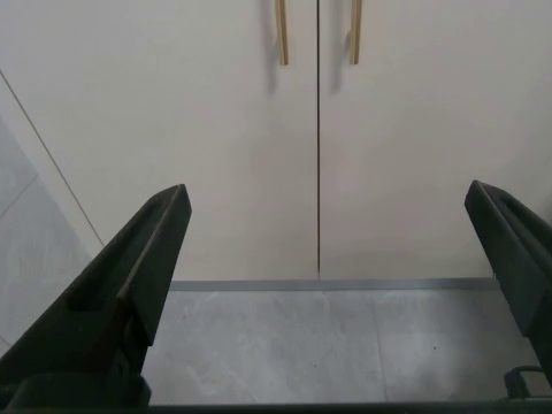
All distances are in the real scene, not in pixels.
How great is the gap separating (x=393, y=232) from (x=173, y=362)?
54.1 centimetres

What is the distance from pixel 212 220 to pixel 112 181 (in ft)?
0.557

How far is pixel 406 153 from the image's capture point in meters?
0.536

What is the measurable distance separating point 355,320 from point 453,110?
52.2 cm

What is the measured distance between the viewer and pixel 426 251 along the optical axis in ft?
2.292

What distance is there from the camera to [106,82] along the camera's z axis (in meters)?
0.485

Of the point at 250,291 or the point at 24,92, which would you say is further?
the point at 250,291

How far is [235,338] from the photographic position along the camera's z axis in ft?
2.731

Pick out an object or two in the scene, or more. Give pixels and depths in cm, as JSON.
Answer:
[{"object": "closed cabinet doors", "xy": [309, 138], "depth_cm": 52.8}]

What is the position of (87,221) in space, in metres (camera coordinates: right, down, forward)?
(-0.331, 0.025, 0.680)

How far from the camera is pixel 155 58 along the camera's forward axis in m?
0.458

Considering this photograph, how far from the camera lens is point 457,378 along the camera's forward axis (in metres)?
0.721

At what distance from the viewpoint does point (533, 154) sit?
0.523 m

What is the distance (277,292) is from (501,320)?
0.513 metres

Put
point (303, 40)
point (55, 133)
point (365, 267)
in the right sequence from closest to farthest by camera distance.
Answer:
point (303, 40) < point (55, 133) < point (365, 267)

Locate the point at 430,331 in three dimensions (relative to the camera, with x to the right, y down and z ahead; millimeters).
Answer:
(341, 275, 792)

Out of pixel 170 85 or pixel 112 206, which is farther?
pixel 112 206

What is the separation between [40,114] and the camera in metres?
0.524
